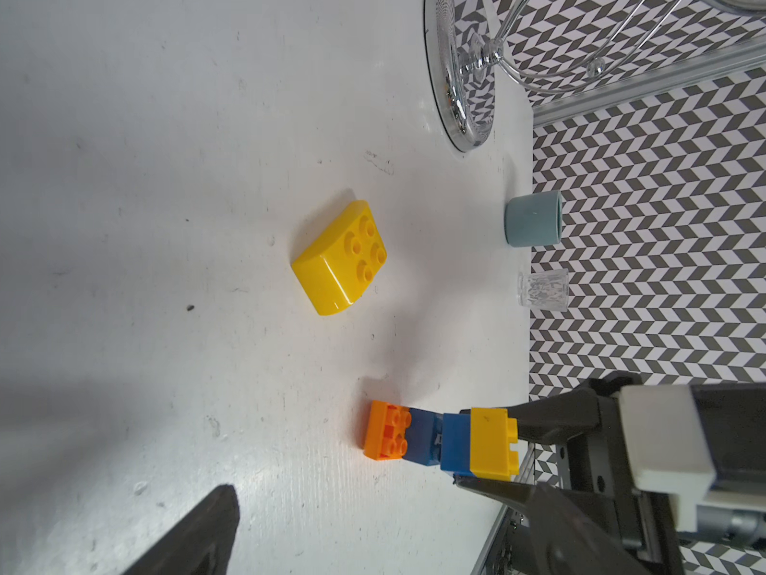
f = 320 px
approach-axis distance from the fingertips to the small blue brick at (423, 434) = 9.1 centimetres
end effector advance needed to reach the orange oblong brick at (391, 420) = 9.1 centimetres
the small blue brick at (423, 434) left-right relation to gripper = right
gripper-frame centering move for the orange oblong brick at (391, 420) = right: 1.9 centimetres, then down: 6.6 centimetres
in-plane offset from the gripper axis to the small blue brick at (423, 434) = right: 4.0 centimetres, then down: 7.7 centimetres
